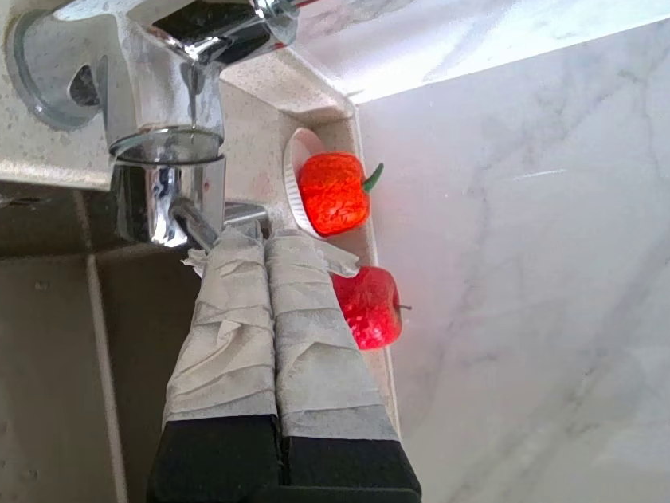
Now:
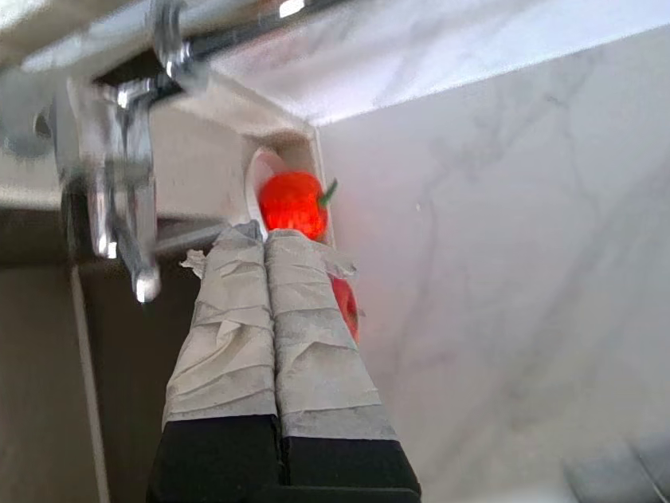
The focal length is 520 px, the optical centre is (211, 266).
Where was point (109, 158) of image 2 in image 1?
[173, 126]
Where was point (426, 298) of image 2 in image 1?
[476, 292]
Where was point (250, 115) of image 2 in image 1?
[292, 88]
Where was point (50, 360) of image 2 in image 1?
[66, 355]
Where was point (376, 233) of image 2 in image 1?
[421, 222]
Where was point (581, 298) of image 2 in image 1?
[653, 295]
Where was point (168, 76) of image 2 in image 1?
[256, 22]
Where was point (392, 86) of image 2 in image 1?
[451, 58]
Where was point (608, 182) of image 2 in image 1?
out of view
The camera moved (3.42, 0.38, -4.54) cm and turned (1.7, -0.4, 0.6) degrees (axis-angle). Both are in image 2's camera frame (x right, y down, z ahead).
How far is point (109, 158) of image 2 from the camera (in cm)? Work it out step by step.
Same point in image 1: (173, 126)
Lens distortion: small
With the camera's turn undone = (173, 126) rotated by (-1.7, 0.4, -0.6) degrees = (176, 143)
Shift in x = 176 - 109 = 67 px
Pixels from centre = 176 - 211 = -35 px
Depth = (focal length * move right - pixels from centre * move ahead) / shift = (520 * 3.42 - (-35) * (-4.54)) / 67 = (1778.4 - 158.9) / 67 = 1619.5 / 67 = 24.2 cm
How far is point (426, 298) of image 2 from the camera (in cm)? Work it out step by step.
Same point in image 1: (476, 292)
Lens distortion: small
With the camera's turn undone = (476, 292) rotated by (-1.7, 0.4, -0.6) degrees = (481, 305)
Shift in x = 481 - 426 = 55 px
Pixels from centre = 481 - 211 = 270 px
Depth = (focal length * move right - pixels from centre * move ahead) / shift = (520 * 3.42 - 270 * (-4.54)) / 55 = (1778.4 - (-1225.8)) / 55 = 3004.2 / 55 = 54.6 cm
